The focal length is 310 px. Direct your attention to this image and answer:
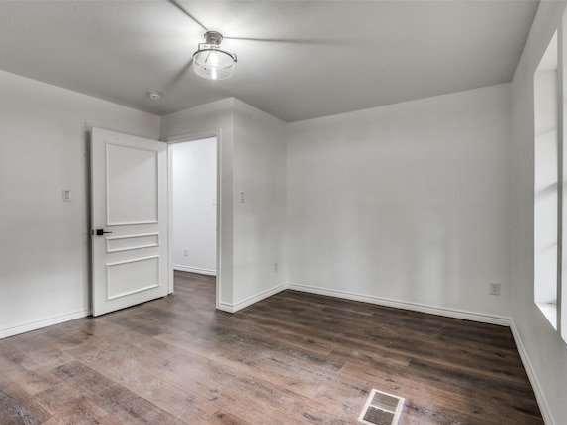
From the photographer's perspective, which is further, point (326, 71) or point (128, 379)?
point (326, 71)

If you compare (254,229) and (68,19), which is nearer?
(68,19)

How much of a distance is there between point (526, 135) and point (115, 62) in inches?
128

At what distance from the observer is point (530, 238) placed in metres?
2.17

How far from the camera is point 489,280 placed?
10.5 feet

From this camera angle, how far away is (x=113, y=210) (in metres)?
3.40

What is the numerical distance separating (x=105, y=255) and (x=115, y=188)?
752 mm

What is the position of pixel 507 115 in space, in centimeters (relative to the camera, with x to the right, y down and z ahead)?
(216, -93, 309)

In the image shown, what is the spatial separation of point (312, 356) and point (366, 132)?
2.66 metres

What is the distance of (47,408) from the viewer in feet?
5.73

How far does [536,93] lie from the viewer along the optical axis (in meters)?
2.10

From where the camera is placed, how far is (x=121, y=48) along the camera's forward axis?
2.28 metres

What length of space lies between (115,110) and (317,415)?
3.64m

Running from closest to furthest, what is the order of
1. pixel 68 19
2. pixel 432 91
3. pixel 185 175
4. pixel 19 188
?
pixel 68 19
pixel 19 188
pixel 432 91
pixel 185 175

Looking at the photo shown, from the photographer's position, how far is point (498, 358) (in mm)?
2444

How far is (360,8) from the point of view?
6.24 feet

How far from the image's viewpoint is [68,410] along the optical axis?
1.73 m

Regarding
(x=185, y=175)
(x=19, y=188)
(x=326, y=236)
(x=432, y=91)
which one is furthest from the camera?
(x=185, y=175)

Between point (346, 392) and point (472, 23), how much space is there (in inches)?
100

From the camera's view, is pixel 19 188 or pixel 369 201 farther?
pixel 369 201

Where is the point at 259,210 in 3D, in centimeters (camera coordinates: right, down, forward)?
(-31, -2, 389)

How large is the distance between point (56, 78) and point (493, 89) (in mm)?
4205

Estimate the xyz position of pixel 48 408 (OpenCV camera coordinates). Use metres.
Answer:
(-1.38, 1.15, 1.75)
